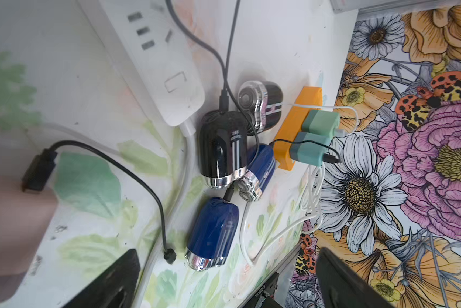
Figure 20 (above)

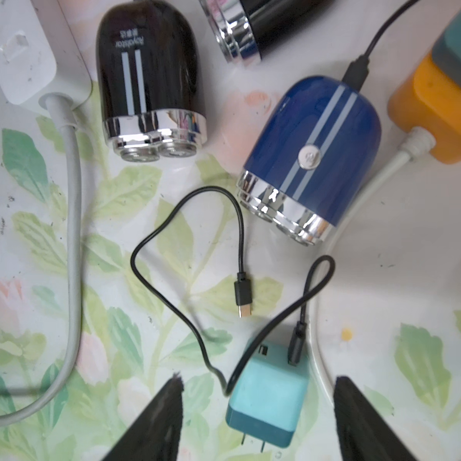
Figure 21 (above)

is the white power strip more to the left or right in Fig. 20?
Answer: left
